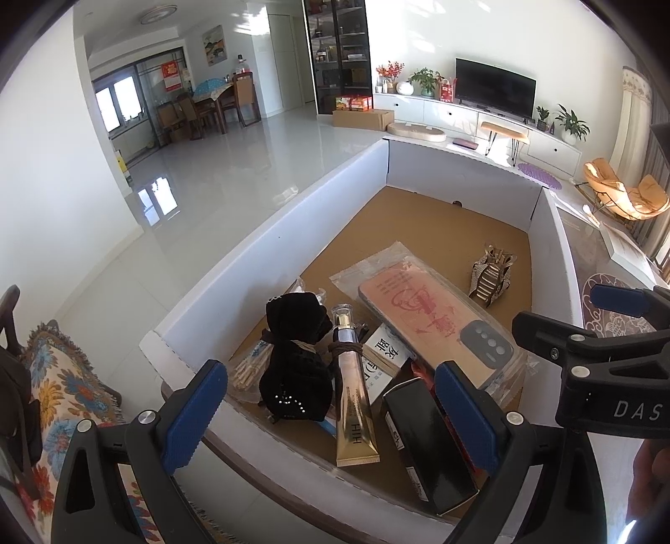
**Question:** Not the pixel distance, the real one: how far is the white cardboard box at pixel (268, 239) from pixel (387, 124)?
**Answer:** 9.3 ft

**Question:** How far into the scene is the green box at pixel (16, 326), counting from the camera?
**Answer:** No green box visible

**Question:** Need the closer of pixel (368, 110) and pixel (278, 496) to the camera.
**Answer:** Pixel (278, 496)

